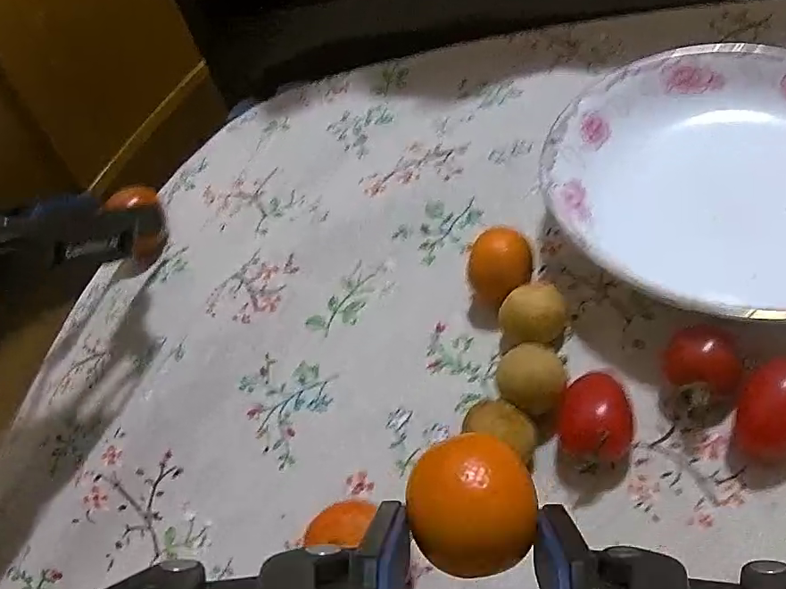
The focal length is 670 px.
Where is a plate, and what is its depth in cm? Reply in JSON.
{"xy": [732, 178], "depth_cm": 28.3}
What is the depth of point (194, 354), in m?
0.29
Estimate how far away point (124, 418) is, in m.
0.28
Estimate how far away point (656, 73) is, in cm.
30.8
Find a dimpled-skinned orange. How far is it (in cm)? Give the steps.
Location: (469, 488)
Endpoints: (456, 436), (487, 574)
Span in pixels = sqrt((487 - 456)^2 + (574 - 436)^2) = 141 px
Actual span ≈ 3.0 cm
Distance = focal length * actual span / span in pixels = 670 * 3.0 / 141 = 14.3 cm
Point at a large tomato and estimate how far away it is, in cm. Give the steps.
Location: (593, 416)
Endpoints: (595, 371), (595, 459)
Span in pixels = 459 - 371 = 88 px
Actual span ≈ 3.0 cm
Distance = focal length * actual span / span in pixels = 670 * 3.0 / 88 = 22.8 cm
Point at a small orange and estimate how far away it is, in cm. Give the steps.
Location: (499, 259)
Endpoints: (470, 284), (527, 239)
Span in pixels = sqrt((527 - 470)^2 + (284 - 239)^2) = 73 px
Actual span ≈ 2.9 cm
Distance = focal length * actual span / span in pixels = 670 * 2.9 / 73 = 26.6 cm
